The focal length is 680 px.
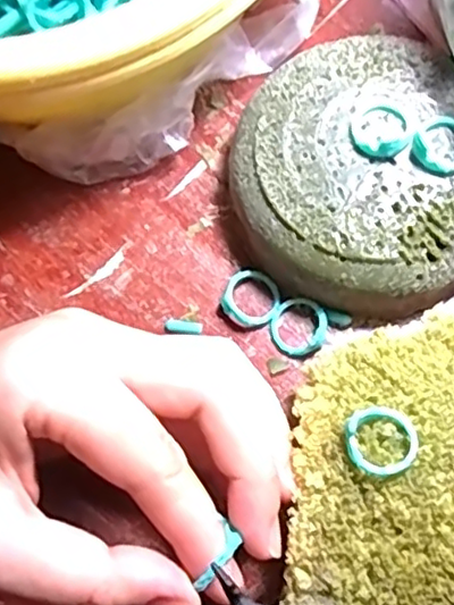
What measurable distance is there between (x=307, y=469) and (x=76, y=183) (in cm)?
15.5

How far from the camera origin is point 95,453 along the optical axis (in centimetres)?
18.5

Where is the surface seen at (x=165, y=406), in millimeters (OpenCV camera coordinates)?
(-18, 30, 201)

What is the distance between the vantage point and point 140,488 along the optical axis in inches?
7.39

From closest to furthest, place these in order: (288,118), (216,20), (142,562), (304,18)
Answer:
(142,562) → (216,20) → (288,118) → (304,18)

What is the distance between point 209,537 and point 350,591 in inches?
1.77

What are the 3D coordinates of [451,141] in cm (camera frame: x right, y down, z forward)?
(8.0, -5.8, 24.1)

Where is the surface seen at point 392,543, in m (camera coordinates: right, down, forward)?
(0.049, 0.072, 0.198)

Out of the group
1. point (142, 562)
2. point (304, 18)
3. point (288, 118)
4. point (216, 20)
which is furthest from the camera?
point (304, 18)

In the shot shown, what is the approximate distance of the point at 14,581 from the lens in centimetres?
18.1

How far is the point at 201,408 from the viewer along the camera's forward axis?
19.8 centimetres

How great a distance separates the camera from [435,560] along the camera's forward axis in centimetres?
19.4

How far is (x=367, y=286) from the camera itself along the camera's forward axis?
238 millimetres

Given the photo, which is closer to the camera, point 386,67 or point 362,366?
point 362,366

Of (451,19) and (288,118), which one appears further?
(288,118)

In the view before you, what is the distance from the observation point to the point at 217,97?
0.29 meters

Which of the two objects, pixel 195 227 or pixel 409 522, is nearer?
pixel 409 522

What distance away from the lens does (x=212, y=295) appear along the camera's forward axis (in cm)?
27.1

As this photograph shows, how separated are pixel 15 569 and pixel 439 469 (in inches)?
4.83

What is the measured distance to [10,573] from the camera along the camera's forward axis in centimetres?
18.1

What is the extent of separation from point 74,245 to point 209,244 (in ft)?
0.18

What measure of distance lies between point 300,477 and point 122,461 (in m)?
0.06

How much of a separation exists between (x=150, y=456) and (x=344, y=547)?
6.4 centimetres
